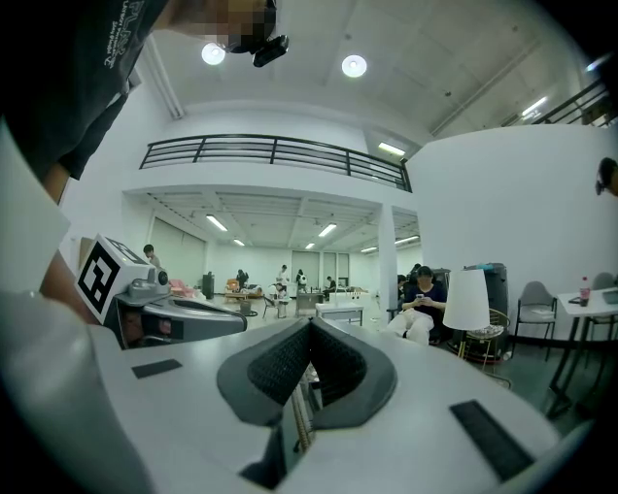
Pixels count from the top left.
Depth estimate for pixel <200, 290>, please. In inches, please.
It's roughly 208.9in from the lens.

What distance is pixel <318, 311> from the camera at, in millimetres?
Its depth is about 2278mm.

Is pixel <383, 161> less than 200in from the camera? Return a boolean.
true

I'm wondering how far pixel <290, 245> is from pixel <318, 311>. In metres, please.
Somewhere around 3.613m.

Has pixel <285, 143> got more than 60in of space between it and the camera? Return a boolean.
true

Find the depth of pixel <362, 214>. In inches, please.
About 141.5in.

